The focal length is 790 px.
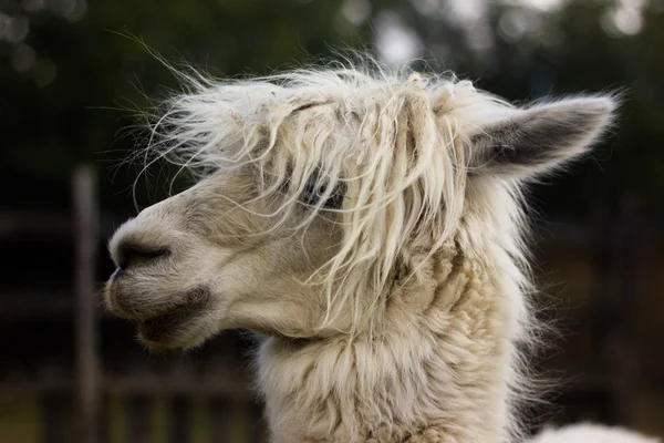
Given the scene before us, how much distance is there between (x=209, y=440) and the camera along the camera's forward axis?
20.9ft

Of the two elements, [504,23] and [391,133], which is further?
[504,23]

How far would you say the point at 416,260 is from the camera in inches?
79.9

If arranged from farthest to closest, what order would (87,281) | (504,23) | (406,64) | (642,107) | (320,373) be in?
1. (504,23)
2. (642,107)
3. (87,281)
4. (406,64)
5. (320,373)

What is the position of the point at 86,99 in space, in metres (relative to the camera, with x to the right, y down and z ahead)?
(-3.71, -1.85, 12.01)

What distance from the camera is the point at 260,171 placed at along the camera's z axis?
2.08 m

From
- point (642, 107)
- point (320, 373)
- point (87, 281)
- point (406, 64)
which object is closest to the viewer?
point (320, 373)

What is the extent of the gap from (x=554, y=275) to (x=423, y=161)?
23.7 ft

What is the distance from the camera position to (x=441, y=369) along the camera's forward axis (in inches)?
76.9

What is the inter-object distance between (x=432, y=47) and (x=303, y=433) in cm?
1780

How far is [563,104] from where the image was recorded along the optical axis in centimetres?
200

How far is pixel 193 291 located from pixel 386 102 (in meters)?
0.72

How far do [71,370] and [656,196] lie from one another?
12.4m

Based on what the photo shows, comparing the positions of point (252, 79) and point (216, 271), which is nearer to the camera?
point (216, 271)

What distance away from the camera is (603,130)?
82.1 inches

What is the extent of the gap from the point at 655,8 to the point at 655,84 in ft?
8.63

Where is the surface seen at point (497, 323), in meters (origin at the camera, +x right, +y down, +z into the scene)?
(0.43, 0.26, 2.05)

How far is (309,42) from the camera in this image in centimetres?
1295

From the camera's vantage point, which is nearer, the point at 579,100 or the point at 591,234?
the point at 579,100

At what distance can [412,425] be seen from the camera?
1916 millimetres

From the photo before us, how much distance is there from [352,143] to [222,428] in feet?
15.9

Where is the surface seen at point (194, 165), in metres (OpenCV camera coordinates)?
(-0.40, -0.16, 2.32)

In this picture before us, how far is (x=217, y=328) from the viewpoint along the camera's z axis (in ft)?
6.64
